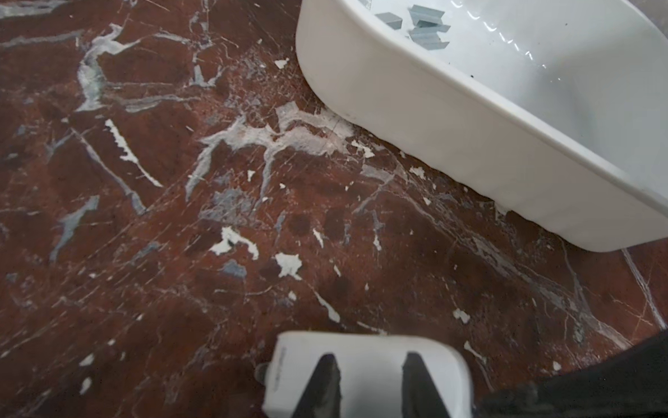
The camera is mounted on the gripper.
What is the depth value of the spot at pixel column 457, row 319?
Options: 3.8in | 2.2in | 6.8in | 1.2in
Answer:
6.8in
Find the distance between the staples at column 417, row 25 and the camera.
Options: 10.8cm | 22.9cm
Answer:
22.9cm
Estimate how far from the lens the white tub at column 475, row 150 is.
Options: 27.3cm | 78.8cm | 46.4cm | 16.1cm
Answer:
16.1cm
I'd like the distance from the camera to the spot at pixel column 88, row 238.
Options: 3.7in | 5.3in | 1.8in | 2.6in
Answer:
5.3in
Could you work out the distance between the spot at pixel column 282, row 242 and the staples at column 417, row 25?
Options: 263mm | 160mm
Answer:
160mm
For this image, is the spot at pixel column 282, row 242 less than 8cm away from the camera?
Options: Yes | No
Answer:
No
